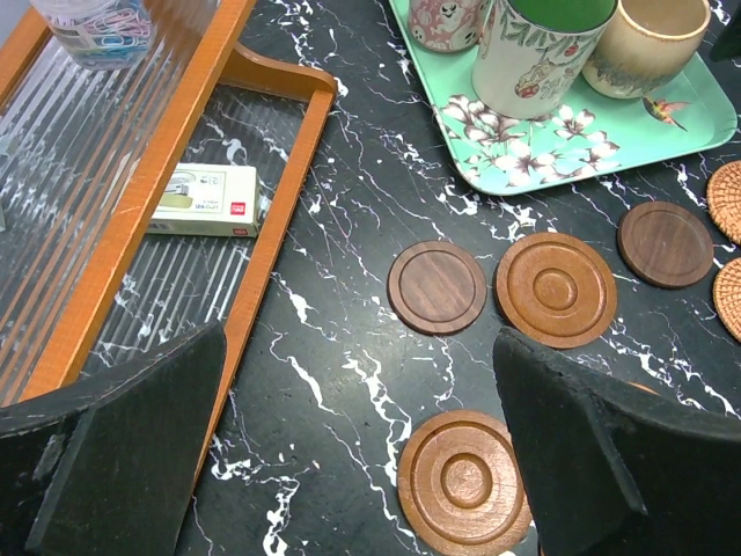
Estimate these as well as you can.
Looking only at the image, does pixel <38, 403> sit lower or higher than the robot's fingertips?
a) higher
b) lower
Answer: b)
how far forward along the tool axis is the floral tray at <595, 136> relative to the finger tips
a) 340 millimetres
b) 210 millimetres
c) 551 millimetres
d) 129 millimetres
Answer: a)
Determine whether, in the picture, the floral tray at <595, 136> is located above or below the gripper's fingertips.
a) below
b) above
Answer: b)
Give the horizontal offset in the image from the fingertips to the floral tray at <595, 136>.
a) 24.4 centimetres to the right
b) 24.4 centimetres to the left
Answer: a)
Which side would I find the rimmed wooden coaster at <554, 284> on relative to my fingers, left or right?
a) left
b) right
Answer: b)
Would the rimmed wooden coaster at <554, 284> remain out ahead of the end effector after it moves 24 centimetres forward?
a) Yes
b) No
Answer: b)
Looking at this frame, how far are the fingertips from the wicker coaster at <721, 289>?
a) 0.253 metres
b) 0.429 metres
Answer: b)
